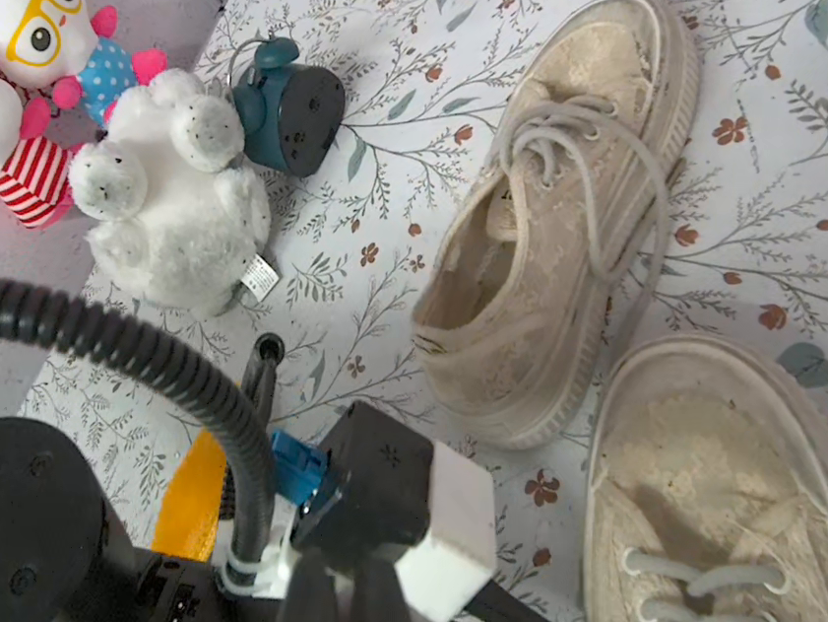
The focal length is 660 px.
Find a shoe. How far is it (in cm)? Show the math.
Location: (540, 249)
Edges: (470, 434), (666, 8)
Size in the image = sqrt((666 - 470)^2 + (434 - 8)^2) = 469 px
Real size: about 23.6 cm
Depth = focal length * real size / size in the image = 660 * 23.6 / 469 = 33.2 cm
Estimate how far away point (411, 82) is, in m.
0.54
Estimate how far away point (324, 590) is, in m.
0.09
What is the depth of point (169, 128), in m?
0.52
